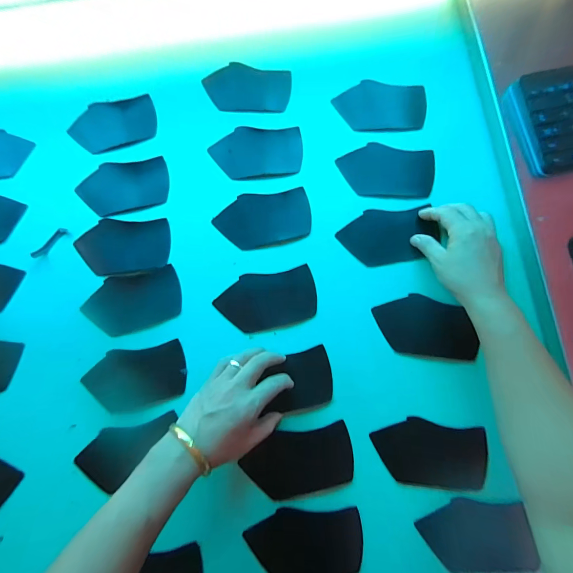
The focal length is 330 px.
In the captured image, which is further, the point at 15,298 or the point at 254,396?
the point at 15,298

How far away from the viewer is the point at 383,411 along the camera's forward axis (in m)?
0.406

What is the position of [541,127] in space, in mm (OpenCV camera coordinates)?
(324, -202, 421)

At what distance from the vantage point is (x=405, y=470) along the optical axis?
393 mm

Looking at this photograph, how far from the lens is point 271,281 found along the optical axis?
1.435 feet

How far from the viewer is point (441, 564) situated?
1.197 feet

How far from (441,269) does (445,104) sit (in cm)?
27.4

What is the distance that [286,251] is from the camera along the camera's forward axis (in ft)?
1.492

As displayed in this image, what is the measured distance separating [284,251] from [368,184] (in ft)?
0.497

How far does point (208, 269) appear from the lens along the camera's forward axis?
1.495 feet

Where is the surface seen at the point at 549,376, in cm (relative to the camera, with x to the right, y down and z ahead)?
(23.6, 8.1, 29.8)

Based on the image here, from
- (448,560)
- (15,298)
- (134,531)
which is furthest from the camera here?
(15,298)

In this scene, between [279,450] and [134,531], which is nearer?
[134,531]

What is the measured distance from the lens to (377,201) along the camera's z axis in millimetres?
459

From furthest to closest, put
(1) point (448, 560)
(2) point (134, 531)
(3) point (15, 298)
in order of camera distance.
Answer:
1. (3) point (15, 298)
2. (1) point (448, 560)
3. (2) point (134, 531)

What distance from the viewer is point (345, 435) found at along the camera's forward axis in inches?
15.95

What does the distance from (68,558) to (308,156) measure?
0.505 m

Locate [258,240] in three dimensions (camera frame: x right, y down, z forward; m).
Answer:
(-0.039, -0.064, 0.460)

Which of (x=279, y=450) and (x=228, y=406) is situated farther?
(x=279, y=450)

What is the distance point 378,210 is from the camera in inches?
17.75

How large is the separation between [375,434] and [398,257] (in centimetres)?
22.4

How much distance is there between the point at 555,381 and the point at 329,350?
0.227m

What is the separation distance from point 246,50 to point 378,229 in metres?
0.391
